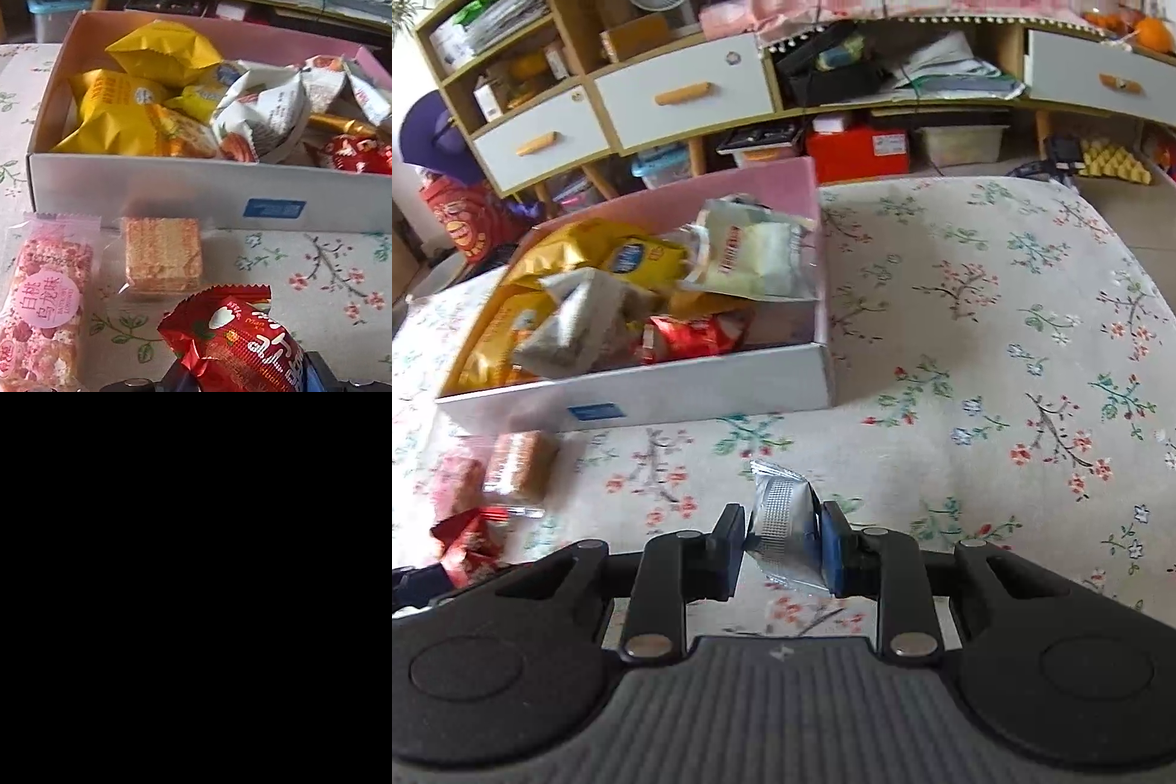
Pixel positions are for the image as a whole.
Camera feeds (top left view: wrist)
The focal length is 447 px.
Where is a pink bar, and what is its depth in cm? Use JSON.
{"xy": [44, 315], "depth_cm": 16.1}
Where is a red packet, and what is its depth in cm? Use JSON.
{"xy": [246, 369], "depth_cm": 12.8}
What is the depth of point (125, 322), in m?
0.195
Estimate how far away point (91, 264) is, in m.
0.188
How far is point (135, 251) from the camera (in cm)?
19.9
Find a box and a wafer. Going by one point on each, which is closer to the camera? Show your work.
Box: pixel (241, 202), depth ≈ 22.7 cm
Wafer: pixel (163, 255), depth ≈ 20.0 cm
Depths: 20.0 < 22.7
Closer to the camera: wafer
